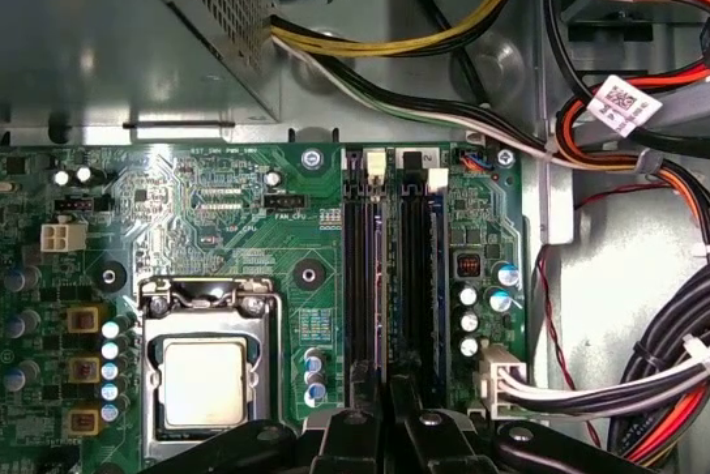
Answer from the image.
Query: Is the processor socket more than 7.4 centimetres in width?
Result: no
Query: Judging by the image, which way, down or up, should the green motherboard @ (236,214) go to reach the processor socket?
Result: down
Query: For horizontal centring in the photo, must the processor socket travel left or right?
Result: right
